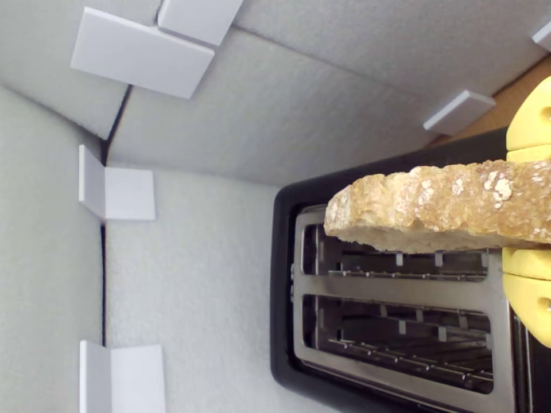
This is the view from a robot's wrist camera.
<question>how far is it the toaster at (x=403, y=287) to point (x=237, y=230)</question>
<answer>I get 14.0 inches.</answer>
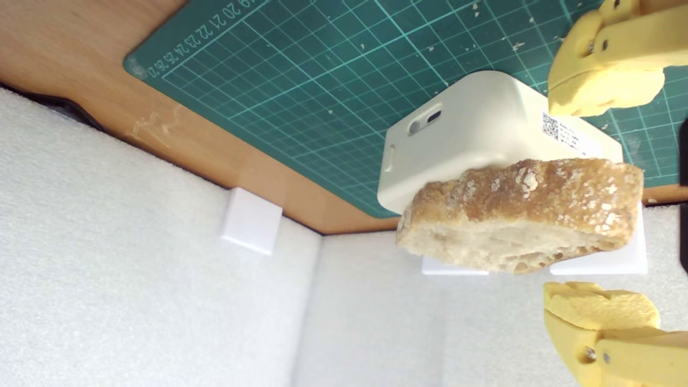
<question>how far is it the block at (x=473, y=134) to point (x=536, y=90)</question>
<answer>I get 2.2 inches.</answer>
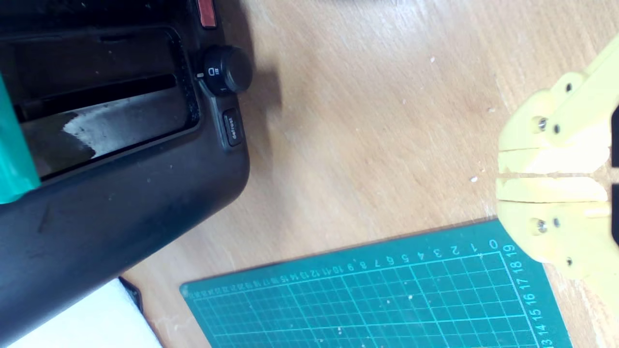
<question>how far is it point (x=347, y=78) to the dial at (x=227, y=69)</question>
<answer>I get 3.7 inches.</answer>
